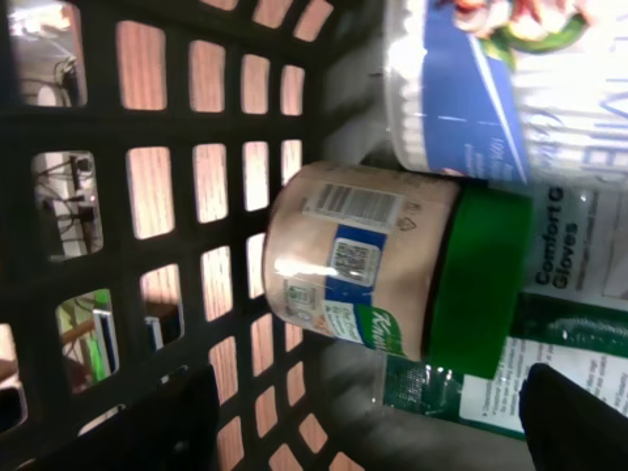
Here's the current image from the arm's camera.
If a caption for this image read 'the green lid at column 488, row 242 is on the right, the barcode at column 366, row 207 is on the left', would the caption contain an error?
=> no
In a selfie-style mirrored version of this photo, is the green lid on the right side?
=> no
